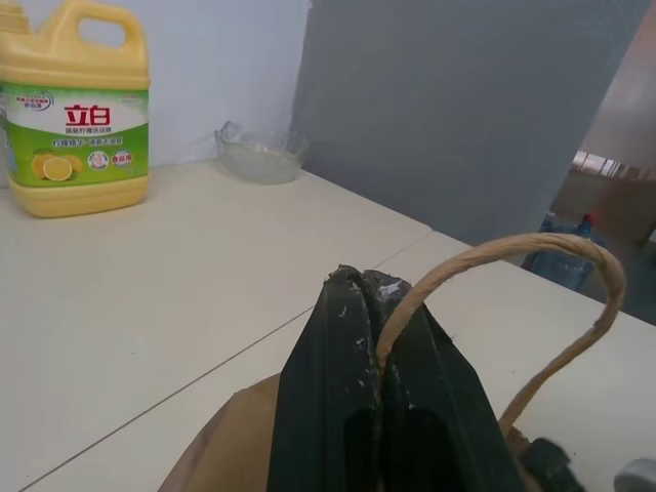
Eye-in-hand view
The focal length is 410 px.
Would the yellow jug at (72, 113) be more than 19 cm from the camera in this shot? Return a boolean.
True
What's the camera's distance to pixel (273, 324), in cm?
36.8 cm.
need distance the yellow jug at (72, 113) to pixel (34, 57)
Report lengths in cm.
5.5 cm.
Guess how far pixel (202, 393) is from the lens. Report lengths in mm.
287 mm.
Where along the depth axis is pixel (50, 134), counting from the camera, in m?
0.404 m.
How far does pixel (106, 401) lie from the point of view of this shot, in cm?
26.6 cm.
